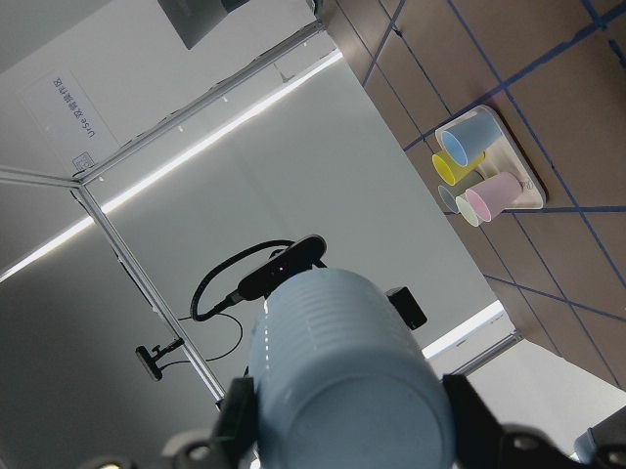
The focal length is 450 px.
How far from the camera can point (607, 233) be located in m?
0.71

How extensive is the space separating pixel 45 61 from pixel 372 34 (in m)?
2.21

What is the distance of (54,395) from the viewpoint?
249.4 centimetres

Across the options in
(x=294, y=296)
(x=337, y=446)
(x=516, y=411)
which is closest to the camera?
(x=337, y=446)

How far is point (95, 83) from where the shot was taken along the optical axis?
251.0 centimetres

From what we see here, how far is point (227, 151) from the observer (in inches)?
99.88

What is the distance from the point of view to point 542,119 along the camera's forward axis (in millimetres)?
683

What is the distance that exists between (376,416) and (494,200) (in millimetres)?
807

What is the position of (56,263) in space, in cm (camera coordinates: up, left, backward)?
(-17.5, 144.5, -248.4)

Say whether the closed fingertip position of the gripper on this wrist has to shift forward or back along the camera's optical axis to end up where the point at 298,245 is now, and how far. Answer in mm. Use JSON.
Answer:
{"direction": "forward", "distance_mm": 223}

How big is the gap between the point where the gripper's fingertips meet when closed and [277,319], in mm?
39

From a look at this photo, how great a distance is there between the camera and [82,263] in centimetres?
248.9

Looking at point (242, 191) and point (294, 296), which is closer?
point (294, 296)

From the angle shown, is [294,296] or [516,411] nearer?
[294,296]

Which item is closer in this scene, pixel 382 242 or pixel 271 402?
pixel 271 402

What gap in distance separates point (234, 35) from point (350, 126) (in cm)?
83.5

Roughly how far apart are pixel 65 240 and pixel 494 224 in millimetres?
2282

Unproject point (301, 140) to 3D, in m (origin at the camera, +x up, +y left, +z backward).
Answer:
(0.515, 0.095, -2.544)

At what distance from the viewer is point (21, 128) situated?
8.163 feet

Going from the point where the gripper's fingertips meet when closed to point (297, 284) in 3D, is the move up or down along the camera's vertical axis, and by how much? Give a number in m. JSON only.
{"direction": "up", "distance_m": 0.039}

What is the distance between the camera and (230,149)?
8.324 feet

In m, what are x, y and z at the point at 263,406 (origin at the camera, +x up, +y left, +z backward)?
(-0.049, 0.016, -0.127)

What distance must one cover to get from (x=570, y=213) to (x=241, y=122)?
6.728 feet

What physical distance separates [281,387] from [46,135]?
2.86 metres

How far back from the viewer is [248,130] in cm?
253.8

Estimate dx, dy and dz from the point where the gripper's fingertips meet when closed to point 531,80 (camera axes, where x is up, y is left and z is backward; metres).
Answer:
(0.278, -0.296, -0.490)

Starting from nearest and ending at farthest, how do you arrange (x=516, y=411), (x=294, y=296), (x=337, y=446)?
(x=337, y=446), (x=294, y=296), (x=516, y=411)
